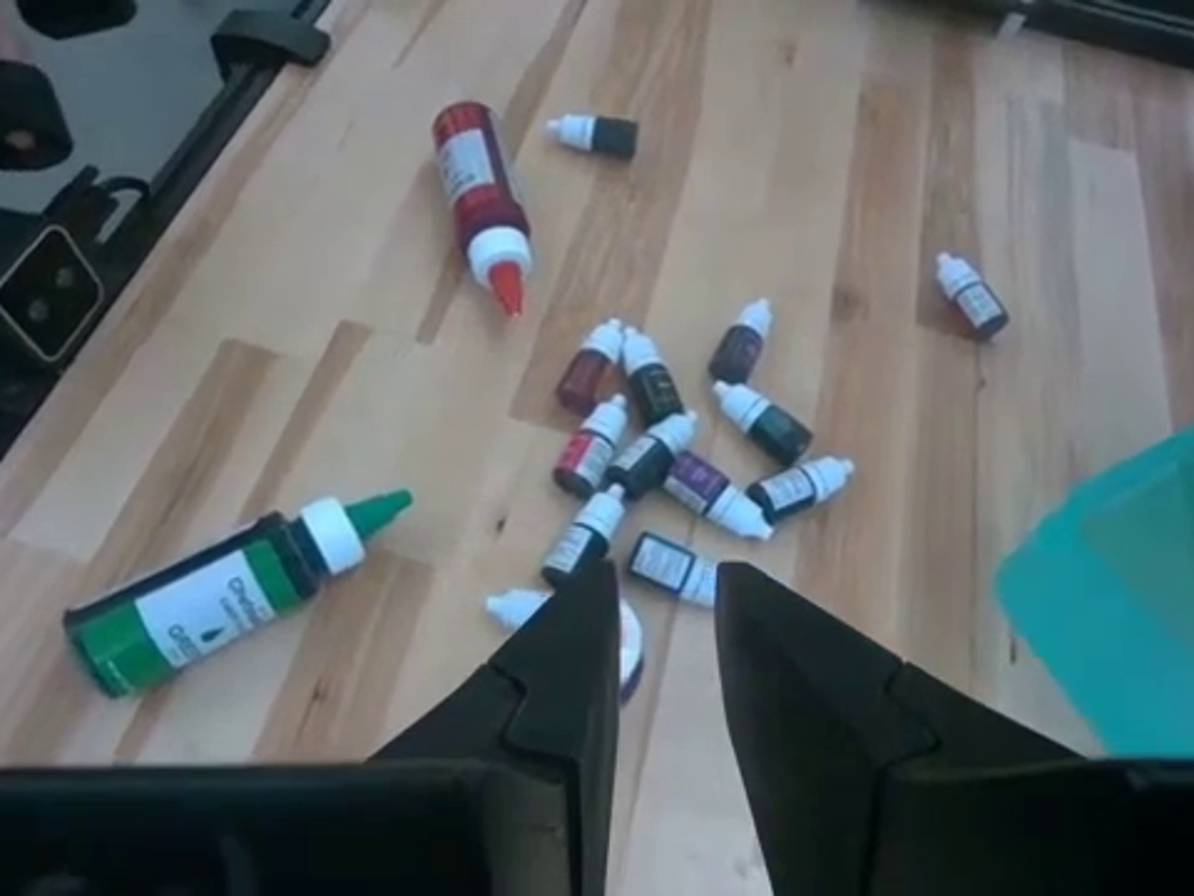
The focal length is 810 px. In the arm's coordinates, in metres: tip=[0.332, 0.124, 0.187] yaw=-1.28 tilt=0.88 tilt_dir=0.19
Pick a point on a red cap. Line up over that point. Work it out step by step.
Red cap: pixel (506, 272)
Where the gripper would land: (547, 786)
Error right in the image ≈ -0.026 m
Error up in the image ≈ 0.211 m
Image right, in the arm's axes = (cos(yaw), sin(yaw)) = (cos(-1.28), sin(-1.28)) = (0.287, -0.958)
Image up, in the arm's axes = (-sin(yaw), cos(yaw)) = (0.958, 0.287)
Move = error right · image right + error up · image up = -0.026 · (0.287, -0.958) + 0.211 · (0.958, 0.287) = (0.195, 0.085) m
New position = tip + move = (0.332, 0.124) + (0.195, 0.085) = (0.527, 0.209) m
Length of the move = √(0.195² + 0.085²) = 0.213 m
Already lined up (within 0.02 m)? 0.213 ≥ 0.02, so no
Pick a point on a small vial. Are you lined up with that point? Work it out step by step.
Small vial: pixel (772, 426)
Where the gripper would land: (547, 786)
Error right in the image ≈ 0.091 m
Error up in the image ≈ 0.143 m
Image right, in the arm's axes = (cos(yaw), sin(yaw)) = (cos(-1.28), sin(-1.28)) = (0.287, -0.958)
Image up, in the arm's axes = (-sin(yaw), cos(yaw)) = (0.958, 0.287)
Move = error right · image right + error up · image up = 0.091 · (0.287, -0.958) + 0.143 · (0.958, 0.287) = (0.163, -0.046) m
New position = tip + move = (0.332, 0.124) + (0.163, -0.046) = (0.495, 0.078) m
Length of the move = √(0.163² + (-0.046)²) = 0.169 m
Lined up (within 0.02 m)? 0.169 ≥ 0.02, so no
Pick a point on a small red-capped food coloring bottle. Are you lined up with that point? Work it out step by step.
Small red-capped food coloring bottle: pixel (473, 163)
Where the gripper would land: (547, 786)
Error right in the image ≈ -0.046 m
Error up in the image ≈ 0.266 m
Image right, in the arm's axes = (cos(yaw), sin(yaw)) = (cos(-1.28), sin(-1.28)) = (0.287, -0.958)
Image up, in the arm's axes = (-sin(yaw), cos(yaw)) = (0.958, 0.287)
Move = error right · image right + error up · image up = -0.046 · (0.287, -0.958) + 0.266 · (0.958, 0.287) = (0.242, 0.120) m
New position = tip + move = (0.332, 0.124) + (0.242, 0.120) = (0.574, 0.244) m
Length of the move = √(0.242² + 0.120²) = 0.270 m
Lined up (within 0.02 m)? 0.270 ≥ 0.02, so no
